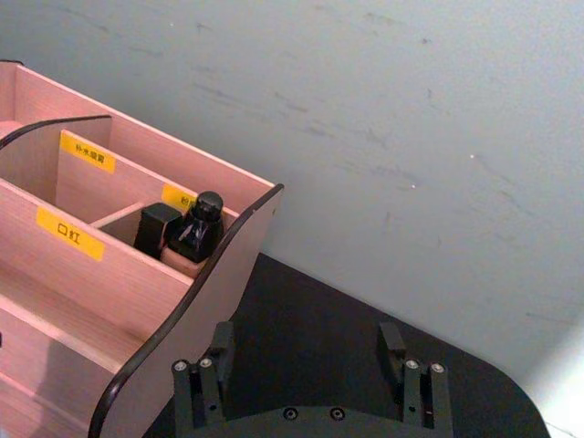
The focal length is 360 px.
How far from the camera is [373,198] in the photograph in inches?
15.77

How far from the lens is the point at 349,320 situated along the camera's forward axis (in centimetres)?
39.7

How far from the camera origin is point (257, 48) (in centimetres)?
37.9

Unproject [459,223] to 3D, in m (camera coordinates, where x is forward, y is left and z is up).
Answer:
(0.384, -0.182, -0.004)

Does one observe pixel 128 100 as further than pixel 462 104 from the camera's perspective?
Yes

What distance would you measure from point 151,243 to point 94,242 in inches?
1.24

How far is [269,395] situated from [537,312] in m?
0.31

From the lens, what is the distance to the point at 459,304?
415 millimetres

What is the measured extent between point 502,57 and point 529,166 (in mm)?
107

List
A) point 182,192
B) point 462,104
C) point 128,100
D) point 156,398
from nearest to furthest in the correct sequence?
point 156,398 < point 182,192 < point 462,104 < point 128,100

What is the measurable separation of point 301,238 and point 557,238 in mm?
270

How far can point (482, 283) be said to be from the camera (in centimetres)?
40.0

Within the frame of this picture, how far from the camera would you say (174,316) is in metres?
0.18

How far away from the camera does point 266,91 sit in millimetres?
392

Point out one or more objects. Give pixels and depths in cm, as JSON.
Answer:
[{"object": "small dark bottle", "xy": [196, 229], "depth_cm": 21.7}]

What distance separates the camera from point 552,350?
0.40 m

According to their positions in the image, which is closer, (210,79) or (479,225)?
(479,225)

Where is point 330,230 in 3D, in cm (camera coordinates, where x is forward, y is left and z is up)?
(42.8, -4.9, -1.3)
